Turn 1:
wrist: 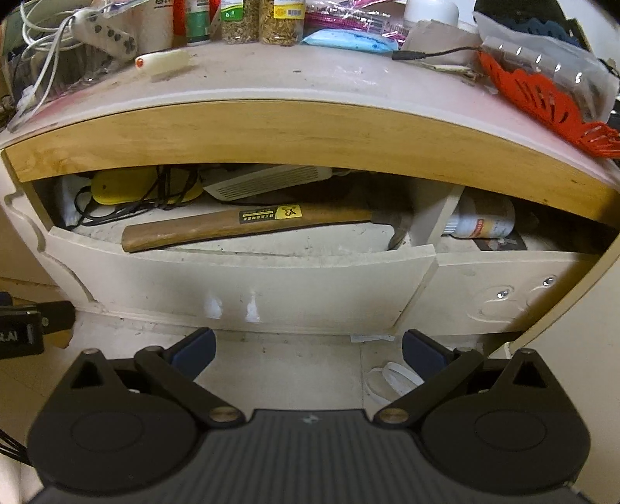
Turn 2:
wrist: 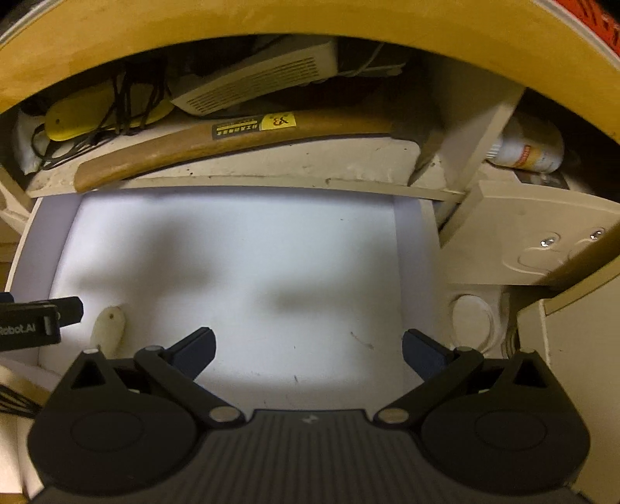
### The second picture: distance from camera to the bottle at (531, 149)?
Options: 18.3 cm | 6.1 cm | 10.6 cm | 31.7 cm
18.3 cm

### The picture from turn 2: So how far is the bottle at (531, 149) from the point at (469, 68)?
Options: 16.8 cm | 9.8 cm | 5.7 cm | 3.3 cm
9.8 cm

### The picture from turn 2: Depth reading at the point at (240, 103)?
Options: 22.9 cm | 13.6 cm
22.9 cm

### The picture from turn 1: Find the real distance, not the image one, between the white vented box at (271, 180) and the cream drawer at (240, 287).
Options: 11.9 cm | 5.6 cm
11.9 cm

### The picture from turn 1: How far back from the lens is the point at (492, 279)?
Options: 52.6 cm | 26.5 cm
26.5 cm

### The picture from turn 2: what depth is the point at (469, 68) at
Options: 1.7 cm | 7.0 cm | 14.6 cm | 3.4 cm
14.6 cm

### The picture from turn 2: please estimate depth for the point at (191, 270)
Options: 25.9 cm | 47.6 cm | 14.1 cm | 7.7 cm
25.9 cm

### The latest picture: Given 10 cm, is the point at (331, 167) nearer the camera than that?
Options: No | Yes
No

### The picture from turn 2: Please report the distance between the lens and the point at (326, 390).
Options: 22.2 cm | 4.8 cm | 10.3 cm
22.2 cm

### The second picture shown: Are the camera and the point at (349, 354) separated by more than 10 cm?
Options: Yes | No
Yes

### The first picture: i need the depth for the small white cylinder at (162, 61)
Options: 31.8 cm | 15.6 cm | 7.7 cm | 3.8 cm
15.6 cm

